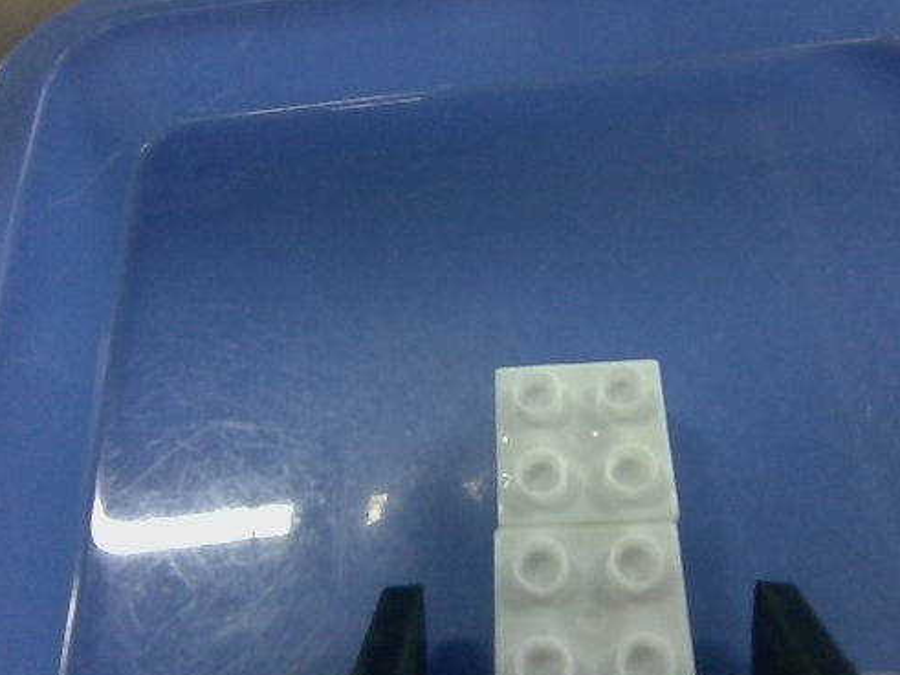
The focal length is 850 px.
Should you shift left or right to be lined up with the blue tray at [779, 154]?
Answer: right
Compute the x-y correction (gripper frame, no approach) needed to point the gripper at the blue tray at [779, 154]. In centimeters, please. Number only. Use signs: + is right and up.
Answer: [5.3, 9.6]
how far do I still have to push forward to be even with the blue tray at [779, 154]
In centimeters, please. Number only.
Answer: 6.7
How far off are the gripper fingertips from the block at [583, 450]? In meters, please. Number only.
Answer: 0.036
